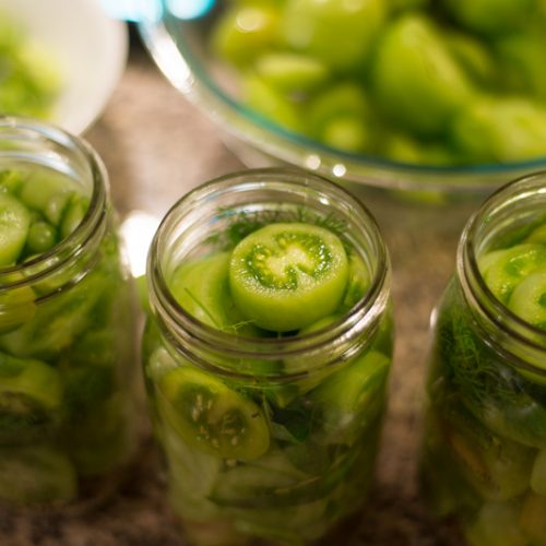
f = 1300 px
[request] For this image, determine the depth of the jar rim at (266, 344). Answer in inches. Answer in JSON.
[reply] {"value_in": 15.5}
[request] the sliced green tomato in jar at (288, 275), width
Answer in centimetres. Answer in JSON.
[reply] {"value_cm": 3.8}
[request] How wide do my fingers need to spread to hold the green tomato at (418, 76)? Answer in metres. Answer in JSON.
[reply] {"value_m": 0.056}
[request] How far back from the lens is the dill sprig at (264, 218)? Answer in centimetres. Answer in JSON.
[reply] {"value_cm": 45.2}
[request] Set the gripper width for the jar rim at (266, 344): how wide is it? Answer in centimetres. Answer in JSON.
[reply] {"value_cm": 7.5}
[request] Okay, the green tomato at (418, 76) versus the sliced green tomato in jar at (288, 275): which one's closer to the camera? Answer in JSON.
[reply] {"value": "sliced green tomato in jar"}
